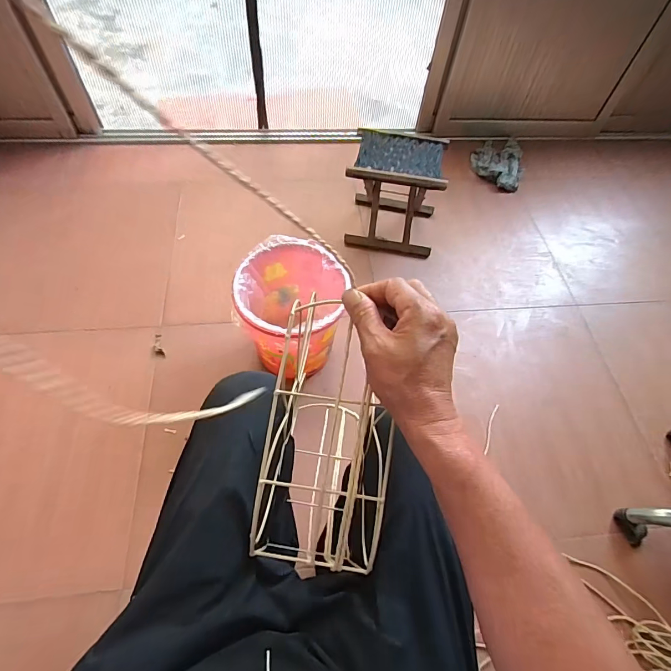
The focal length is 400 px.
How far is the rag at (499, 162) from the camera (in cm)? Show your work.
Edges: (509, 139), (509, 192)
Real span ≈ 20.1 cm
Span in pixels = 192 − 139 = 53 px
Depth = focal length × real span / span in pixels = 400 × 20.1 / 53 = 151.7 cm
